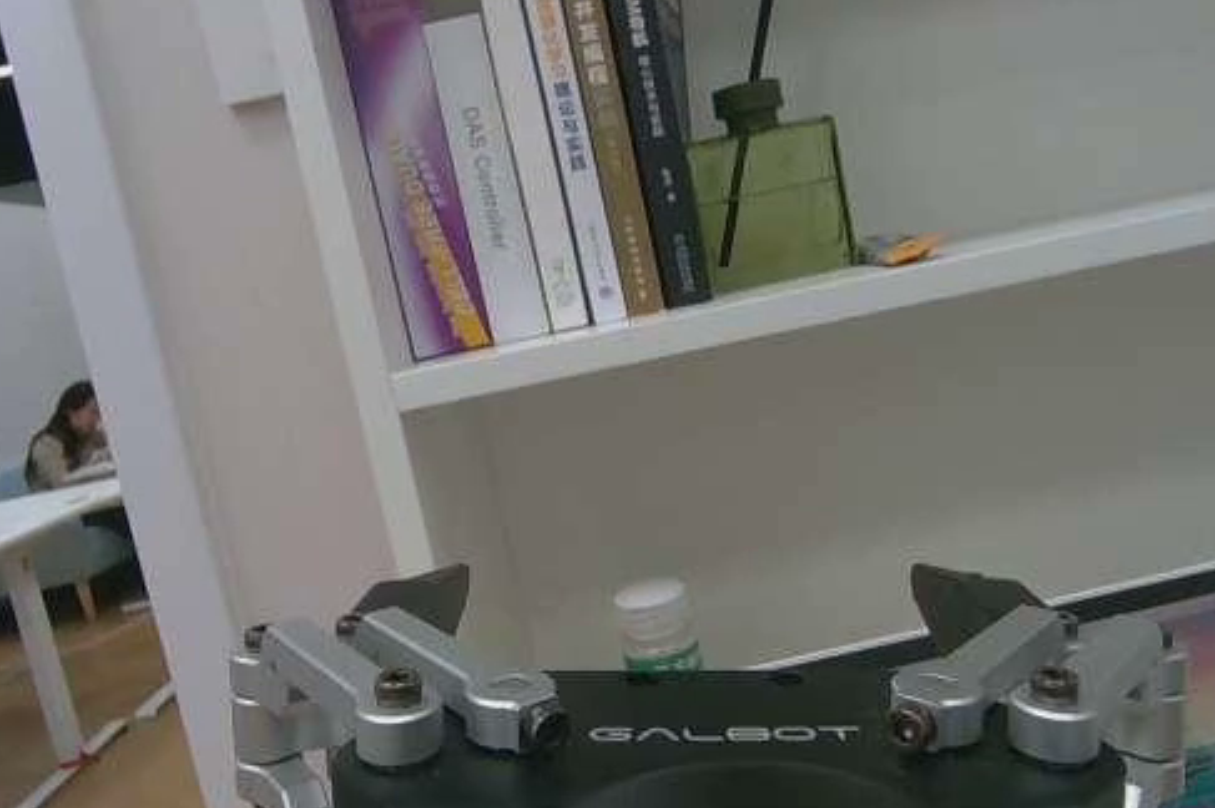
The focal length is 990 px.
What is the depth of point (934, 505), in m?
0.720
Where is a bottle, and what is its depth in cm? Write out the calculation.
Pixel: (652, 607)
Endpoints: (622, 633), (691, 621)
Apparent span = sqrt((691 - 622)**2 + (633 - 621)**2) = 70 px
Real span ~ 3.6 cm
Distance from the camera = focal length * real span / apparent span = 990 * 3.6 / 70 = 50.9 cm
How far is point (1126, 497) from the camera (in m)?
0.726
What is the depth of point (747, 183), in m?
0.568
